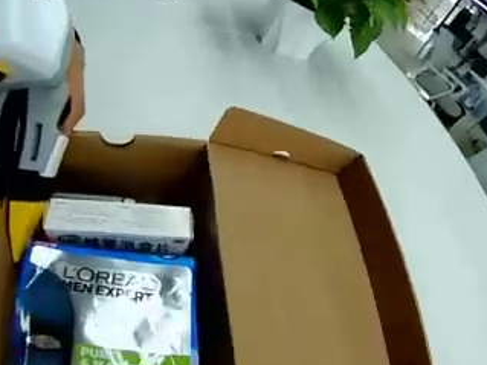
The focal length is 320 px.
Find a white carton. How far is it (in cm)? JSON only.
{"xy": [118, 220], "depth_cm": 23.6}
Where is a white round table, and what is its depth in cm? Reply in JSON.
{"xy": [179, 57], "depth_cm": 48.8}
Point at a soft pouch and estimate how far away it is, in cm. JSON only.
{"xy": [110, 339], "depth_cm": 19.4}
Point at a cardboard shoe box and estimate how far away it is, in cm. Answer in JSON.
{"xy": [393, 271], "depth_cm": 26.3}
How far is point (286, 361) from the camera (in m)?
0.204
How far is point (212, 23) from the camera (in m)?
0.600
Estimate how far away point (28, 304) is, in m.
0.186
